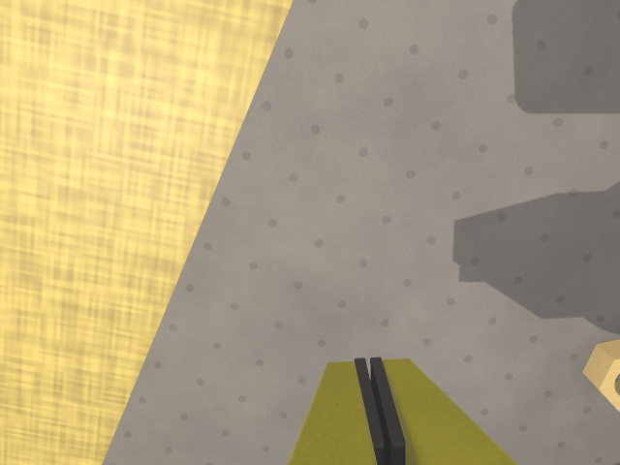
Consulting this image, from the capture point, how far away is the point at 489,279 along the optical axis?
0.206 metres

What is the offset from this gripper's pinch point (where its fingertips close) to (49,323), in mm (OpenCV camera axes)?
(-128, 9, 122)

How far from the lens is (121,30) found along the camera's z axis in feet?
0.599

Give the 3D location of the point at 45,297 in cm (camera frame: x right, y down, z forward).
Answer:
(-11.7, 2.9, 21.4)

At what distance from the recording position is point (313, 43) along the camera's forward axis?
0.180 meters

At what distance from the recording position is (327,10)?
6.97 inches

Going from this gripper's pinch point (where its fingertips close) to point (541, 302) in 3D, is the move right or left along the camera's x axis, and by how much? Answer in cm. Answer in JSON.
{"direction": "right", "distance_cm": 8.8}

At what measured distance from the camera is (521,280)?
206 mm

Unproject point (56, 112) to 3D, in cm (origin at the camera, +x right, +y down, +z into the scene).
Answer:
(-10.0, -4.7, 19.1)

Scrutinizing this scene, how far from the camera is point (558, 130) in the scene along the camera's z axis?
188mm

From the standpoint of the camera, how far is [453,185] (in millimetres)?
195

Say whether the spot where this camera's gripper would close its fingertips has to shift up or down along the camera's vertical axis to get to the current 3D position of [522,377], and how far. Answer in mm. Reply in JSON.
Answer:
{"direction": "down", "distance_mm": 34}

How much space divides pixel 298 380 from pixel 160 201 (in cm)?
10.0

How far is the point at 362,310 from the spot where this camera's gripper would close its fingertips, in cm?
11.6

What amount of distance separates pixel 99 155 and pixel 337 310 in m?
0.118

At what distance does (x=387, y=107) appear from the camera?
0.612 ft

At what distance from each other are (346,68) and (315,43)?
15mm

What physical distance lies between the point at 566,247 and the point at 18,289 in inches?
9.28

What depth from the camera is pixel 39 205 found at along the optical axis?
0.664 ft

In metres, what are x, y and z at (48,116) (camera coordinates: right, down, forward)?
(-0.103, -0.046, 0.192)

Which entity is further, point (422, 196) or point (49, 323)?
point (49, 323)

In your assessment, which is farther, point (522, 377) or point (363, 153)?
point (522, 377)

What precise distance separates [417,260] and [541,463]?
12.2cm

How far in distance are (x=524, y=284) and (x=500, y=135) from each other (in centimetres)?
6.5
